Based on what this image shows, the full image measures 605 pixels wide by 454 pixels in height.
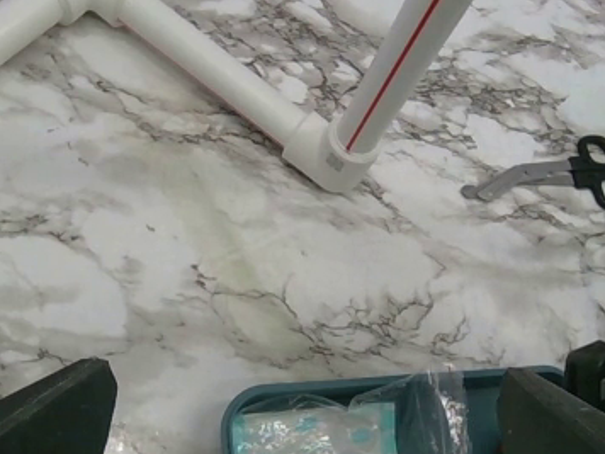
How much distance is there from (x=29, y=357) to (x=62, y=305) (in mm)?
32

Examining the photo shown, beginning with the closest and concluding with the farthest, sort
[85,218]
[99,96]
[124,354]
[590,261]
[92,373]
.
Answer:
[92,373] < [124,354] < [85,218] < [99,96] < [590,261]

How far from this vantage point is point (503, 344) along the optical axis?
1.354 ft

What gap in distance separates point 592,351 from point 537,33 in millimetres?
354

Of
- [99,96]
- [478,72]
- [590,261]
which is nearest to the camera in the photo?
[99,96]

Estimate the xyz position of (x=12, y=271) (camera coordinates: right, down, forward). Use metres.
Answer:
(-0.150, 0.023, 0.349)

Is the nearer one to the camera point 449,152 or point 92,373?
point 92,373

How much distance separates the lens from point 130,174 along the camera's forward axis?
1.290 ft

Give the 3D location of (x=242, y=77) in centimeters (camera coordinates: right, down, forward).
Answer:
(-3.6, -8.8, 41.1)

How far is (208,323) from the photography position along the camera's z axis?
0.366m

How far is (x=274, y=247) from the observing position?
398 mm

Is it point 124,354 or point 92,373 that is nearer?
point 92,373

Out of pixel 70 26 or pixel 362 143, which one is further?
pixel 70 26

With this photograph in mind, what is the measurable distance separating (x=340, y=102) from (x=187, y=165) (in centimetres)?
11.8

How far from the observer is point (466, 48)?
0.519m

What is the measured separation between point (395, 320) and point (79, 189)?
7.77 inches

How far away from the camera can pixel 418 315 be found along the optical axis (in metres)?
0.405

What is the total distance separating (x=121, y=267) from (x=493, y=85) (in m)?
0.311

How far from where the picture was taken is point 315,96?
457mm

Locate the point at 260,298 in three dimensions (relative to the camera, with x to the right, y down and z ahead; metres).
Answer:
(-0.024, 0.041, 0.381)

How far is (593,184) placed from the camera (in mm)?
492

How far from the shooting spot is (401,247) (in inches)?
16.66

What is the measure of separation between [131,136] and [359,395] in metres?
0.201
